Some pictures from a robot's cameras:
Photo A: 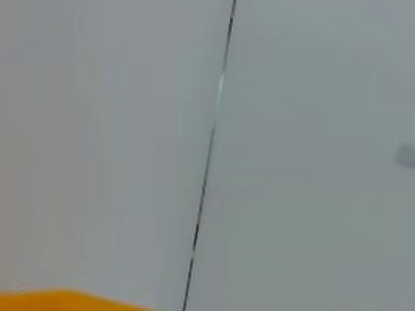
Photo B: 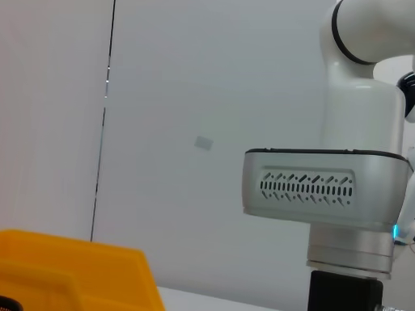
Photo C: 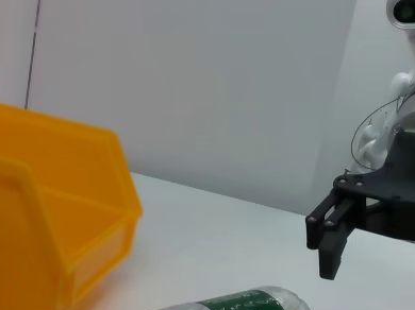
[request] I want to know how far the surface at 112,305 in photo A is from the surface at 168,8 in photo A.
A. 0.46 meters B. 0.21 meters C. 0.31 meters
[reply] C
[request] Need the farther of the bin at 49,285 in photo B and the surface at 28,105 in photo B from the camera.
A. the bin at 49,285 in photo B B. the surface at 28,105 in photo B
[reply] B
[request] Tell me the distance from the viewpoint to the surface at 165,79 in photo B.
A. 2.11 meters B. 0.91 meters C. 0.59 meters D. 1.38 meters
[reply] B
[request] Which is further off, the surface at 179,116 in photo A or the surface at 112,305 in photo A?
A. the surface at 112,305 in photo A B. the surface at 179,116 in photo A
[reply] B
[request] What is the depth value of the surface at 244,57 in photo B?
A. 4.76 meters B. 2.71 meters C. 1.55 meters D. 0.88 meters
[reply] D
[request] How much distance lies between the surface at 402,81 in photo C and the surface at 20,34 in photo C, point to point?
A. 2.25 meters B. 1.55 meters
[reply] B
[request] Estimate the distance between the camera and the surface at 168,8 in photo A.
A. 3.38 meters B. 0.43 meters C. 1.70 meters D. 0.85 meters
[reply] D
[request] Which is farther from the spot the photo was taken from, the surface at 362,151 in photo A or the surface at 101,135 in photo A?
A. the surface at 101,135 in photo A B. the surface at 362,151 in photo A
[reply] B
